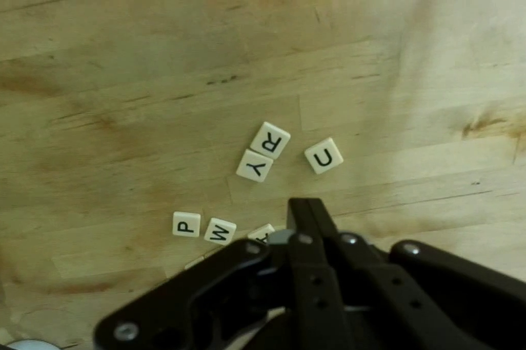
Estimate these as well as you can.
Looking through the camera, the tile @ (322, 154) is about 232 millimetres away.
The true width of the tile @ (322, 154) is 19 millimetres.
